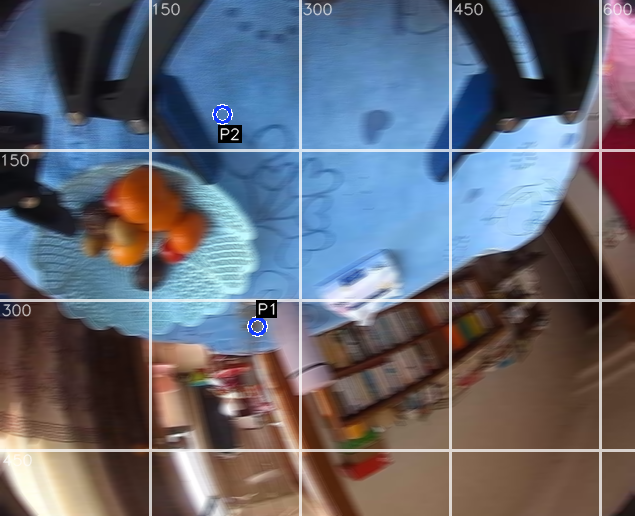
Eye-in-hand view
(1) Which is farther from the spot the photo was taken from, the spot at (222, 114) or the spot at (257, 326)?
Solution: spot at (257, 326)
